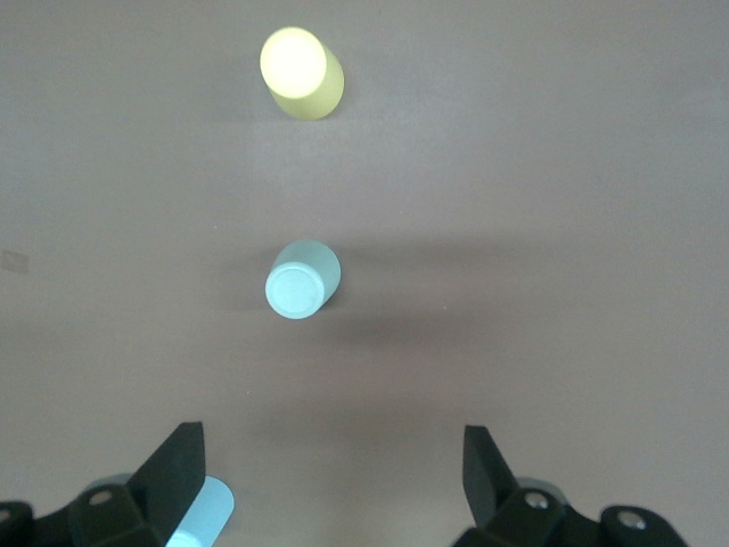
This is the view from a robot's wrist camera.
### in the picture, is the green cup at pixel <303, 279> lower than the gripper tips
no

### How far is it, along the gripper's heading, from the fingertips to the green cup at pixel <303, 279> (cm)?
25.0cm

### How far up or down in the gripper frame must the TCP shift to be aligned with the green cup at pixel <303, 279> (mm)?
27mm up

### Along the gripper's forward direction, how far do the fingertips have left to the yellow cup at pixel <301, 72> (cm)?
23.0cm

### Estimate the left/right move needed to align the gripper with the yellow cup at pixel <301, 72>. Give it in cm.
4.3cm to the left

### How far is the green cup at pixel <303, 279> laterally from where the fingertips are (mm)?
46mm to the left

